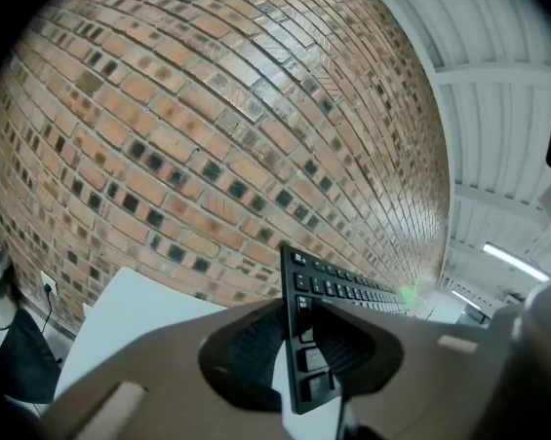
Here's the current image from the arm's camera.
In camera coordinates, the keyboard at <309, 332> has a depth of 9.1cm.
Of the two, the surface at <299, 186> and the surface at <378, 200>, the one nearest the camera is the surface at <299, 186>.
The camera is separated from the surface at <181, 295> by 39.2cm.
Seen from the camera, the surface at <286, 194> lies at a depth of 42.0cm.
